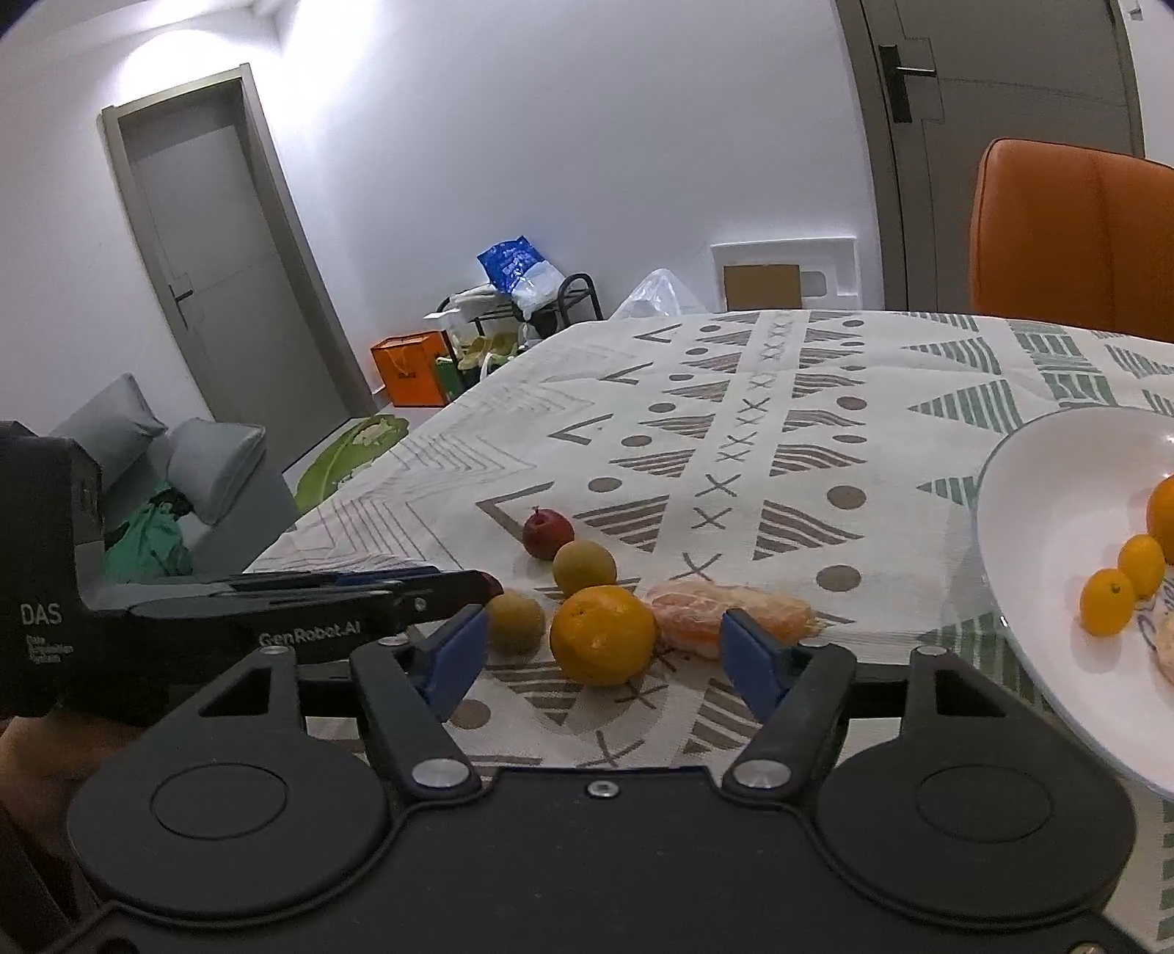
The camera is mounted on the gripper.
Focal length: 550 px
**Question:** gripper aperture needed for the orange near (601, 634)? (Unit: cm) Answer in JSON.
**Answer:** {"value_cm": 3.8}

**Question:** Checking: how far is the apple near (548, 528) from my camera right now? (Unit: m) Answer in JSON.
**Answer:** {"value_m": 0.261}

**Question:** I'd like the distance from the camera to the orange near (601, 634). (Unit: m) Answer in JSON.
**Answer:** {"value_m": 0.182}

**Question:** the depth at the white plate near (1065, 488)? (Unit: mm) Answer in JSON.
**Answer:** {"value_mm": 178}

